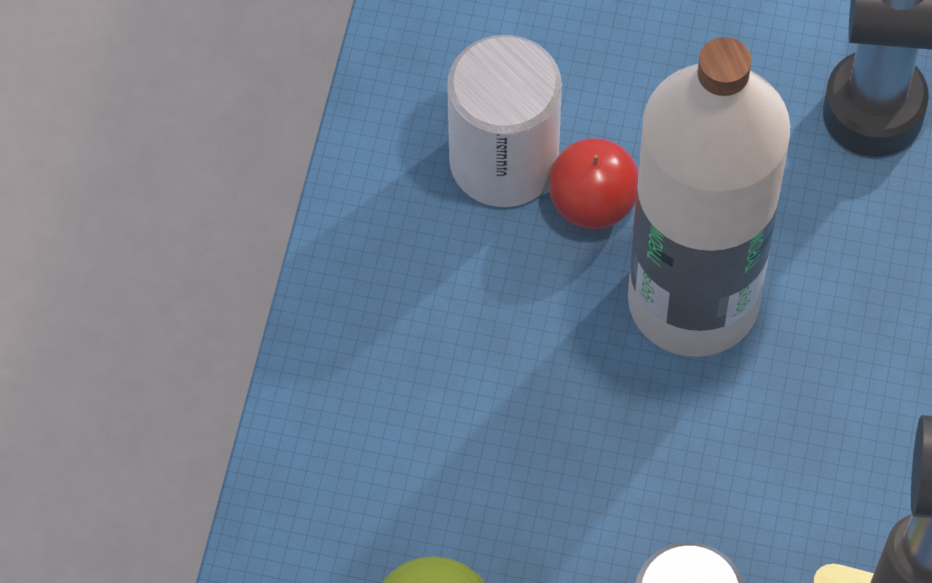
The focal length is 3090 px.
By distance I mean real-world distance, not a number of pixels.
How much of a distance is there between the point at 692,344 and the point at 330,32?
1297 mm

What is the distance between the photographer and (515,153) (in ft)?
6.598

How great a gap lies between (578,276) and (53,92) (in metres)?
1.276

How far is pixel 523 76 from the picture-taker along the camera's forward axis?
200.0 centimetres

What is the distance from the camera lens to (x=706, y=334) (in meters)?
2.003

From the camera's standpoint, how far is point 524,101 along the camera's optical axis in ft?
6.536

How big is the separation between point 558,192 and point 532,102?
3.05 inches

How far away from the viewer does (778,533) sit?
1.978 m

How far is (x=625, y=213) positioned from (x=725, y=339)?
0.358 feet

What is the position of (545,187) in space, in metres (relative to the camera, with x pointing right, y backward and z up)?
(0.053, -2.078, 0.070)

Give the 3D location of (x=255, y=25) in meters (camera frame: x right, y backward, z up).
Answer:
(-0.222, -3.248, 0.279)

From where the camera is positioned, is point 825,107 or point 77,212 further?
point 77,212

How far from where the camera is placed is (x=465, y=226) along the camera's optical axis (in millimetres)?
2077

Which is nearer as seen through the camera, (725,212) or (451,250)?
(725,212)

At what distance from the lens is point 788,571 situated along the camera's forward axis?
1.967 m

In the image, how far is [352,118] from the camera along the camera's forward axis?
2114 mm

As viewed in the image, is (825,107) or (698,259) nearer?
(698,259)
